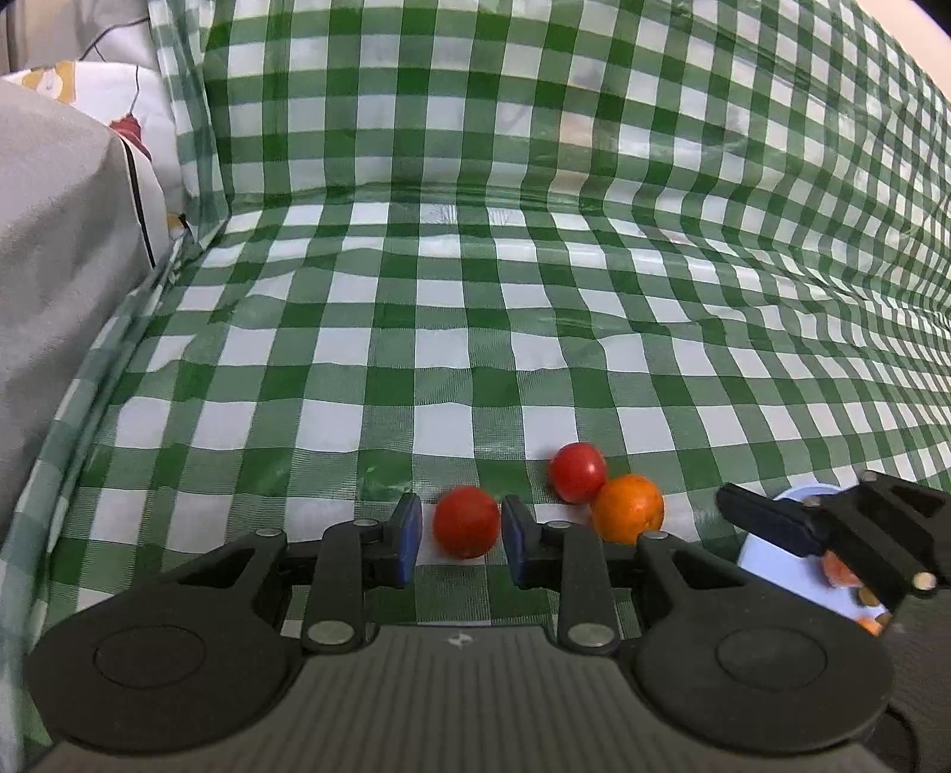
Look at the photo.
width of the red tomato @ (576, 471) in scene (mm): 29
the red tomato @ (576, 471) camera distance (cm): 21
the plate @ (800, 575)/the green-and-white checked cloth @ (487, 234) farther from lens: green-and-white checked cloth
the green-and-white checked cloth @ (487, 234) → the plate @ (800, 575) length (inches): 14
